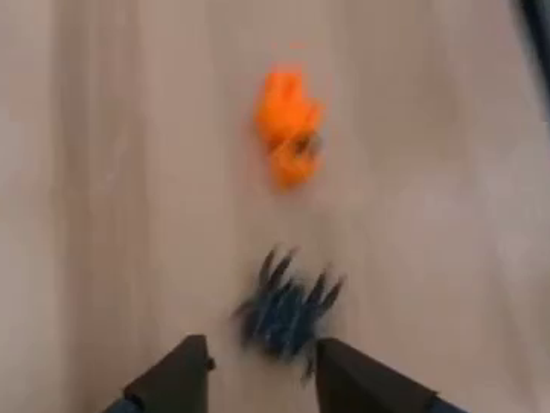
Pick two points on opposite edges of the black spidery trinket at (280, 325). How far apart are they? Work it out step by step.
Physical span ≈ 2.2 cm
Edge pixels: (266, 356), (303, 279)
Span in pixels = √((303 − 266)² + (356 − 279)²) = 85 px
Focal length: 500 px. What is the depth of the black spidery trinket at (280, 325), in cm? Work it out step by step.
Depth = focal length × physical span / span in pixels = 500 × 2.2 / 85 = 12.9 cm
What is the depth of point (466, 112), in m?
0.167
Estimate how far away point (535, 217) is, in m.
0.166
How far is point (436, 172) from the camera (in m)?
0.155
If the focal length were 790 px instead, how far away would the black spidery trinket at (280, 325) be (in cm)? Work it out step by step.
Depth = focal length × physical span / span in pixels = 790 × 2.2 / 85 = 20.4 cm
